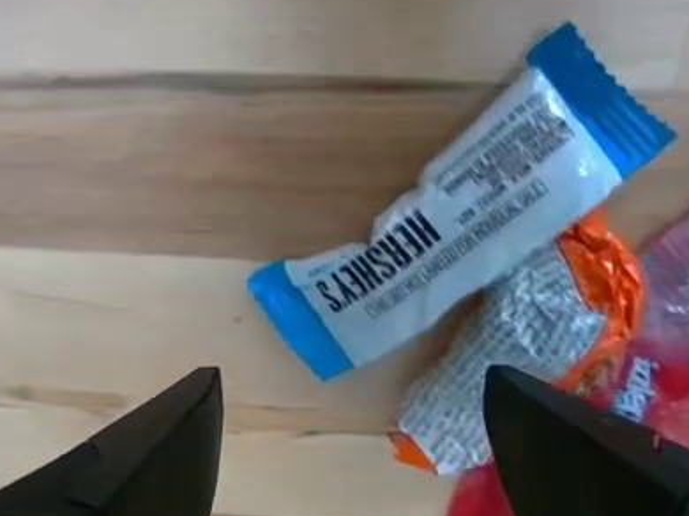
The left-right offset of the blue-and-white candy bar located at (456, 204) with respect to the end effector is 19 mm right.
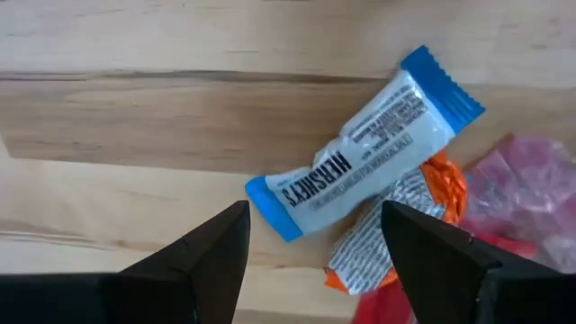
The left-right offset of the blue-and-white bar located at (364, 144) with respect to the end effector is 15 mm right.
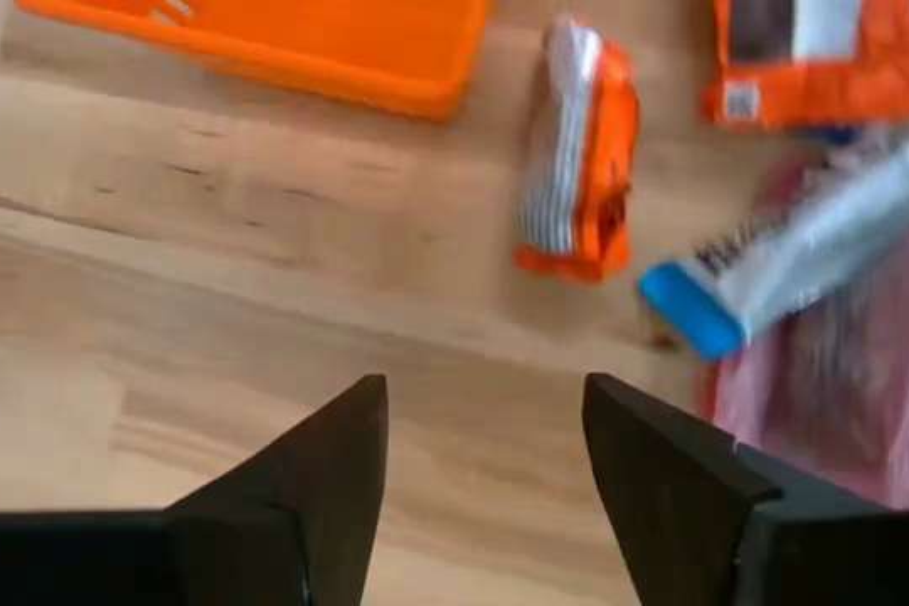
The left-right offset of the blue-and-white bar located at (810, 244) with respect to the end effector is 82 mm right.
